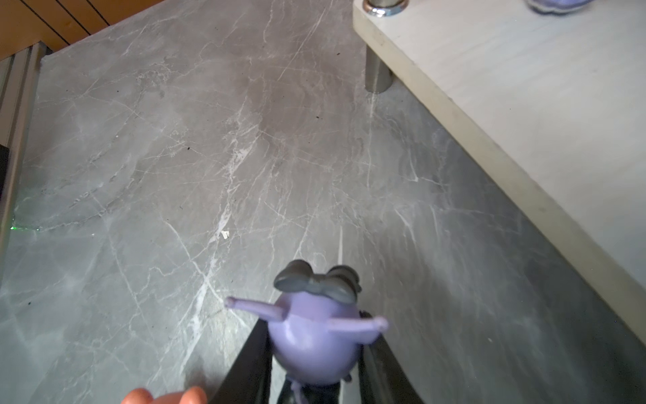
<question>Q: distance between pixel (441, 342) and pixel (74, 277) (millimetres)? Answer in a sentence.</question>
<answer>Pixel (441, 342) and pixel (74, 277) are 278 millimetres apart.</answer>
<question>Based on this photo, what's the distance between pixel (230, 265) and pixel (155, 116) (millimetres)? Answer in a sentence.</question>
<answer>distance from pixel (230, 265) to pixel (155, 116) is roughly 191 millimetres</answer>
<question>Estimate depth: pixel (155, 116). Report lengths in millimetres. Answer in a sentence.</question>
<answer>The distance between the lens and pixel (155, 116) is 249 millimetres.</answer>
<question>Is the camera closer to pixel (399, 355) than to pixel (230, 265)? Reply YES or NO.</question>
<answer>YES</answer>
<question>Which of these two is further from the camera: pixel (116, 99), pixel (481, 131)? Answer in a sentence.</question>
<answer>When pixel (116, 99) and pixel (481, 131) are compared by camera distance, the farther is pixel (116, 99).</answer>
